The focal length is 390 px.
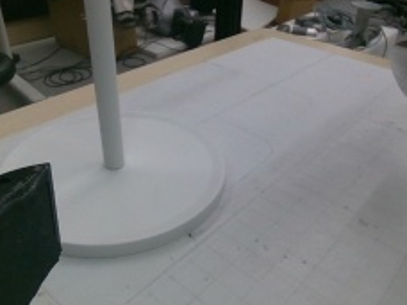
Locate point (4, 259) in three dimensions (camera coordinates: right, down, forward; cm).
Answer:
(-3.4, 1.8, 6.6)

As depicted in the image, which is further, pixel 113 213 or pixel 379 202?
pixel 379 202

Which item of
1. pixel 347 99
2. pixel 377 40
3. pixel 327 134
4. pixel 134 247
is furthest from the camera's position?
pixel 377 40

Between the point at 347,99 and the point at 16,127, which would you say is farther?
the point at 347,99

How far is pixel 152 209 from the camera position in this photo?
31.3 centimetres

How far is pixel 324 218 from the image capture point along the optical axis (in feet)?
1.07

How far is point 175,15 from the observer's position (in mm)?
2517

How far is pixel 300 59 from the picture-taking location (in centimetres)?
65.3

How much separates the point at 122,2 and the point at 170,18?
1.665 ft

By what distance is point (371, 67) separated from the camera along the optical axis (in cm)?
64.0

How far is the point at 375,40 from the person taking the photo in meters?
2.14

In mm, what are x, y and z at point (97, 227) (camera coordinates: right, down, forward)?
(-81, 57, 294)

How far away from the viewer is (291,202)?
1.122ft

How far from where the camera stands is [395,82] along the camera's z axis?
0.58 metres

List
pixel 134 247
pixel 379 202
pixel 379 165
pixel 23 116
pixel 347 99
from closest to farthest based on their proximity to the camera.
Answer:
pixel 134 247
pixel 379 202
pixel 379 165
pixel 23 116
pixel 347 99

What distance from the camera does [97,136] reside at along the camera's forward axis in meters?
0.40

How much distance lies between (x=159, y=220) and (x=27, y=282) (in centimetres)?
23.1

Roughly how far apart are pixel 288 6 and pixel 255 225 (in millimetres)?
2607

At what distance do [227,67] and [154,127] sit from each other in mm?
233

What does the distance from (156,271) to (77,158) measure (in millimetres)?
152

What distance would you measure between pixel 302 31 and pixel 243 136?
1991 millimetres

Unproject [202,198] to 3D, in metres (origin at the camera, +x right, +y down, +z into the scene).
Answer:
(-0.001, 0.039, 0.327)

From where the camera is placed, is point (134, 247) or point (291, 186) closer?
point (134, 247)
